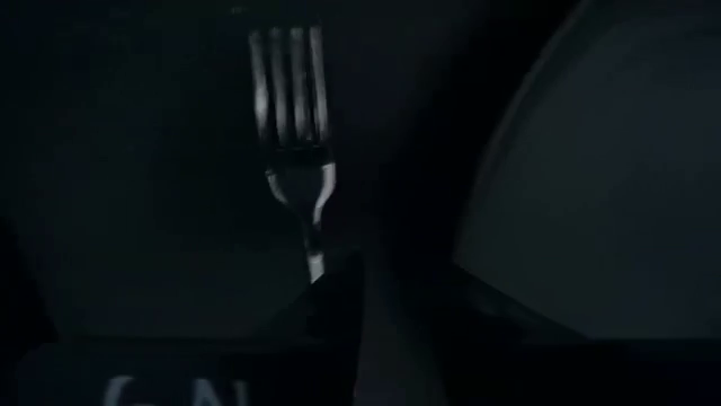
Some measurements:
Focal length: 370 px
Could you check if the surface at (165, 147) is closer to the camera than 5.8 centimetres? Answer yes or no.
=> No
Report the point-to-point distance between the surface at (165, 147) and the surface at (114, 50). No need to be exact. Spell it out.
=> Three centimetres
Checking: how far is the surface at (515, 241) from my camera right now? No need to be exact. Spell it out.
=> Thirteen centimetres
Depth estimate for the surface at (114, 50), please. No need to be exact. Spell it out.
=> Ten centimetres
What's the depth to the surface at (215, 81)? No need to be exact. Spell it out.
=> Eleven centimetres
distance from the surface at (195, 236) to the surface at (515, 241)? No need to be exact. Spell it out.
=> Eleven centimetres
